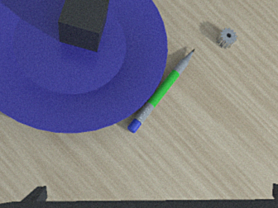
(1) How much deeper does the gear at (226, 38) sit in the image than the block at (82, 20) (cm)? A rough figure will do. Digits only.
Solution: 6
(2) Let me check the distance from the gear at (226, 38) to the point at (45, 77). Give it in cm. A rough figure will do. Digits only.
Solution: 22
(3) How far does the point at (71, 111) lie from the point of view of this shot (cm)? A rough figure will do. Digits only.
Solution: 35
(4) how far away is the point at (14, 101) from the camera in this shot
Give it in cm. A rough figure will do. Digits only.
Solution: 34
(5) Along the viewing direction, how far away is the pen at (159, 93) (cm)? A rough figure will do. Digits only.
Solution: 37
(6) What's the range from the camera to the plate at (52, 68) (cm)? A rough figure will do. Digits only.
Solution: 37
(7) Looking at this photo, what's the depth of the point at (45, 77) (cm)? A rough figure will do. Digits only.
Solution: 36
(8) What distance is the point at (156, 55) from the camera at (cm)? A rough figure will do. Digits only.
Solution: 38
